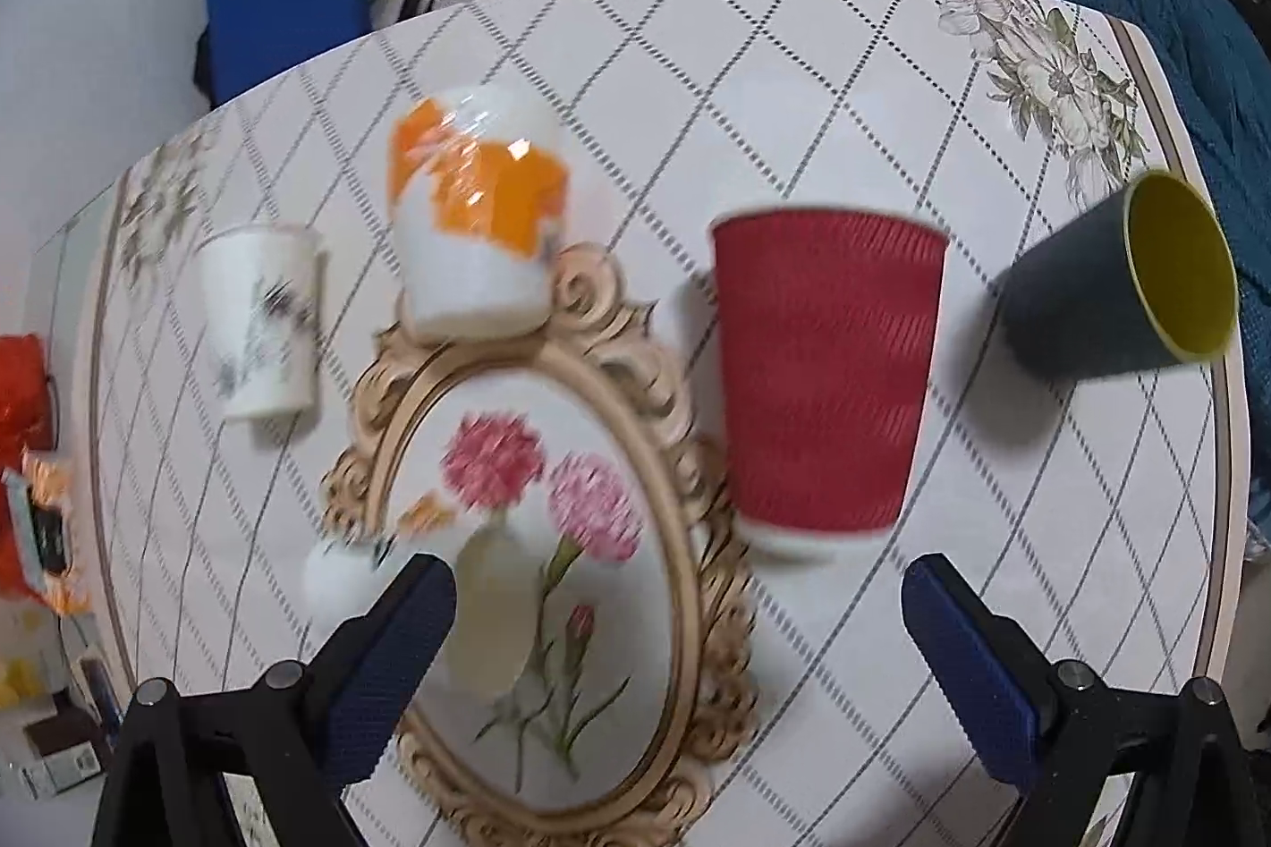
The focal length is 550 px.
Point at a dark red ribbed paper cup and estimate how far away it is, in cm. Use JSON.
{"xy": [828, 300], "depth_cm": 16.1}
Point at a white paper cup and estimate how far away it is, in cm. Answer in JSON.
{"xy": [257, 272], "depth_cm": 19.8}
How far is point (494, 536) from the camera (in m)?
0.215
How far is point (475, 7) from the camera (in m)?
0.261
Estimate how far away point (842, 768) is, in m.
0.221
